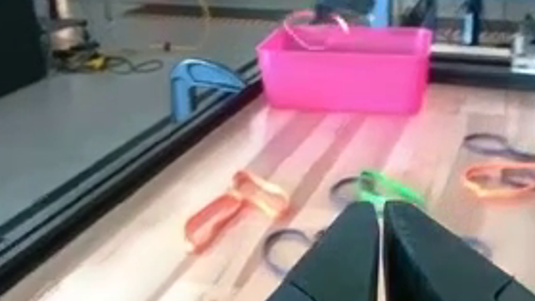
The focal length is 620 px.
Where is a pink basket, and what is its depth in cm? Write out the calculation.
Position in the image: (359, 71)
Opposite edges: (259, 66), (425, 72)
Size in the image = √((425 - 259)² + (72 - 66)²) = 166 px
Actual size ≈ 17.5 cm
Distance from the camera = focal length × actual size / size in the image = 620 × 17.5 / 166 = 65.4 cm
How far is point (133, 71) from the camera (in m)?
3.845
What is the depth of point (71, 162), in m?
2.650
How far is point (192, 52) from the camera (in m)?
4.145
